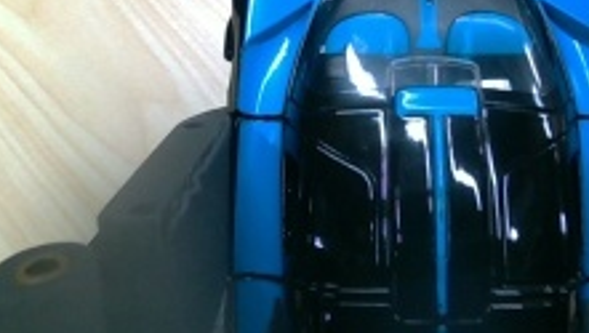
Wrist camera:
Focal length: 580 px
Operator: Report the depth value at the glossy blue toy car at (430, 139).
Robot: Depth: 77 millimeters.
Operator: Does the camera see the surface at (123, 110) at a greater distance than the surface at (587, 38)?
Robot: yes
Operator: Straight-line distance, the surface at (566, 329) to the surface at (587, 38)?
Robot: Straight line: 41 millimeters.
